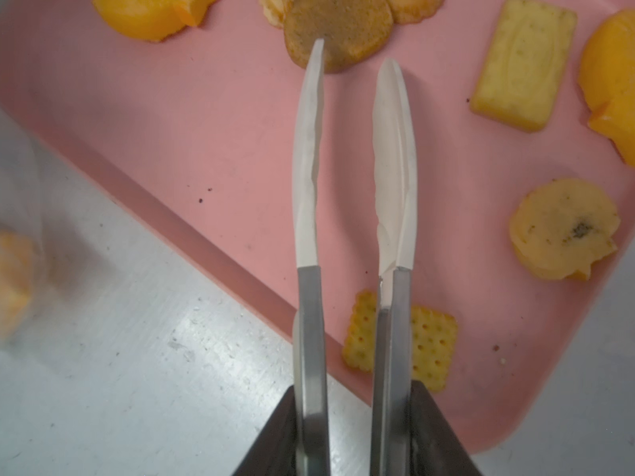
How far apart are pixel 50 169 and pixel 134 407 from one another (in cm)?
12.4

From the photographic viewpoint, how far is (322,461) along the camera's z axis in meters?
0.070

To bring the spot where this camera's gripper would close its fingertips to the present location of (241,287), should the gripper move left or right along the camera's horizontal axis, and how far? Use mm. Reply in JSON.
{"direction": "left", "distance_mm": 46}

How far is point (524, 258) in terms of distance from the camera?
11.4 centimetres

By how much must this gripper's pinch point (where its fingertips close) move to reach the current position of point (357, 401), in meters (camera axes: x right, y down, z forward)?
(0.008, 0.018, 0.031)

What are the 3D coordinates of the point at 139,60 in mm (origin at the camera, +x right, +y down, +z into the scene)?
(-96, -89, 153)

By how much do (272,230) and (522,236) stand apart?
0.116 m

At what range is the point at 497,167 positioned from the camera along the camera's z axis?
129mm

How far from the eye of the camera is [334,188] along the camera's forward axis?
0.443ft

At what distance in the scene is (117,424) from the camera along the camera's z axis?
0.132 m

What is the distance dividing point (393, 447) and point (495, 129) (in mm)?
140

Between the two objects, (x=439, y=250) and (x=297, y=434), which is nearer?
(x=297, y=434)

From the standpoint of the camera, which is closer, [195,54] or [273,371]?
[273,371]

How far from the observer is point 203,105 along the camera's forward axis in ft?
0.482

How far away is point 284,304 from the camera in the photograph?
126mm

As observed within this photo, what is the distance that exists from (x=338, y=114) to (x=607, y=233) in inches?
5.19

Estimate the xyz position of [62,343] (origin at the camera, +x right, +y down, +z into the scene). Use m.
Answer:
(-0.126, 0.049, 0.140)

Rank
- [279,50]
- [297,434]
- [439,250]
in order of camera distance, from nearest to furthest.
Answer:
[297,434] → [439,250] → [279,50]

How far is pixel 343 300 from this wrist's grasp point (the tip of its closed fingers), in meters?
0.044

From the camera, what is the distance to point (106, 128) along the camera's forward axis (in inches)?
5.91

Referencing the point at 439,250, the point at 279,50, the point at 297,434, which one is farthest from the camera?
the point at 279,50

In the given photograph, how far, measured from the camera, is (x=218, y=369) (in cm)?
13.1

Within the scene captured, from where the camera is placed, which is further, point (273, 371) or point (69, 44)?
point (69, 44)

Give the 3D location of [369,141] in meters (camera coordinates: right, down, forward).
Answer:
(0.028, -0.046, 0.137)

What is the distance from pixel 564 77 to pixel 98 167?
0.803 feet

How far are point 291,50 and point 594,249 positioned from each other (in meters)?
0.164

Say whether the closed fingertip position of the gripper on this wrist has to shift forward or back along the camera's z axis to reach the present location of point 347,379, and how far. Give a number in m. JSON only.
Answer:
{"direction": "forward", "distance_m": 0.023}
